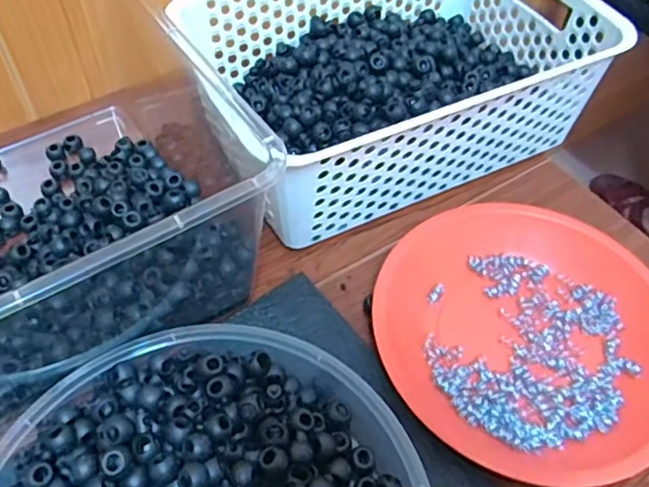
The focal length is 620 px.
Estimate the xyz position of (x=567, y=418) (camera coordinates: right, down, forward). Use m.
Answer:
(0.148, 0.106, 0.388)

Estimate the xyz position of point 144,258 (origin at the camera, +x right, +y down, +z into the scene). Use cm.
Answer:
(-11.9, 1.0, 40.7)

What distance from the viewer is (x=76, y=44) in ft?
1.72

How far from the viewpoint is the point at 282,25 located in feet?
1.73

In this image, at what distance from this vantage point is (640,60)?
132.8cm

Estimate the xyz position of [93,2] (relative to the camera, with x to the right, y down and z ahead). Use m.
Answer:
(-0.194, -0.202, 0.504)

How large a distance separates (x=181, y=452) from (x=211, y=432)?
0.02 meters

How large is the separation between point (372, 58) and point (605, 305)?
0.825ft

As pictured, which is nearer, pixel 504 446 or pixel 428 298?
pixel 504 446

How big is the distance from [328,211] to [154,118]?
0.21m

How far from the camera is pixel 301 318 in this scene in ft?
1.37

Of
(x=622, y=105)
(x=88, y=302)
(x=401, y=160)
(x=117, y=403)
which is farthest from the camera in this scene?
(x=622, y=105)

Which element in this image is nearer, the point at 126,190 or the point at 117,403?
the point at 117,403

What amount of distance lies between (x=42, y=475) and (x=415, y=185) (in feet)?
1.01

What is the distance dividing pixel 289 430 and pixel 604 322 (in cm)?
23.0

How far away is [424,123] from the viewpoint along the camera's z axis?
410 millimetres

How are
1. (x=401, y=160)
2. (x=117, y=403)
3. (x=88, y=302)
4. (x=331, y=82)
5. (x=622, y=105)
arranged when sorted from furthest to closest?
(x=622, y=105)
(x=331, y=82)
(x=401, y=160)
(x=88, y=302)
(x=117, y=403)

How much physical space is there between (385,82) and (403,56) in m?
0.05

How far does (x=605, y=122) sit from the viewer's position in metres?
1.48

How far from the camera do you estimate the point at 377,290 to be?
41.7 cm

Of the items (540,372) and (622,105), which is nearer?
(540,372)

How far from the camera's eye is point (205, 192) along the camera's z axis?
1.492 feet

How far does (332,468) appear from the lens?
0.35m
